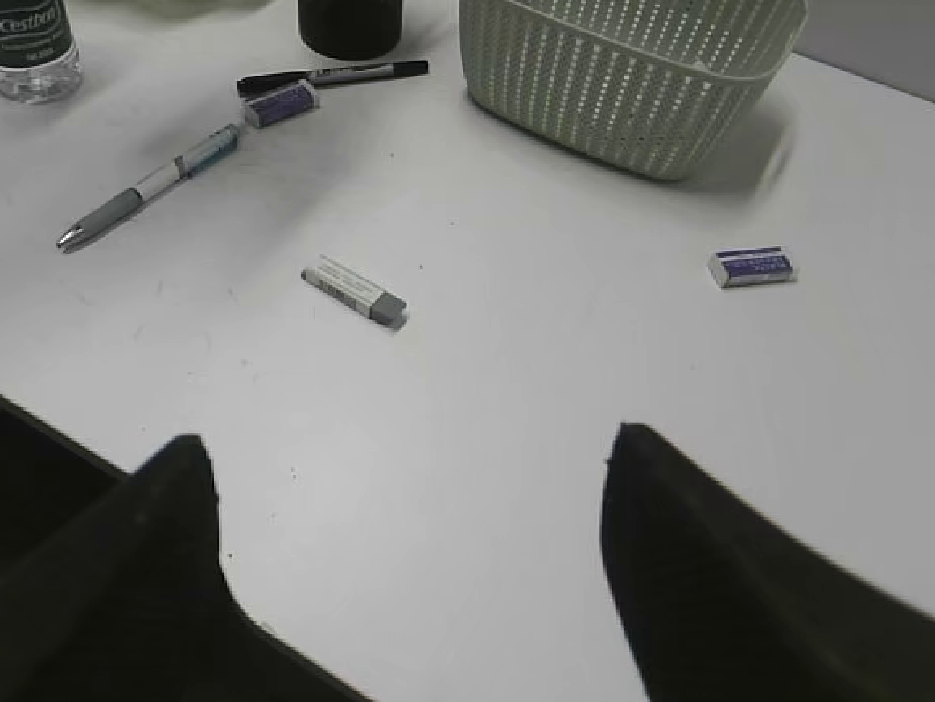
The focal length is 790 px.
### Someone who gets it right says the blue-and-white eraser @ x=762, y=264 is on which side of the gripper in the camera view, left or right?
right

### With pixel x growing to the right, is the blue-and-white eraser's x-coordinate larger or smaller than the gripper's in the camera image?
larger

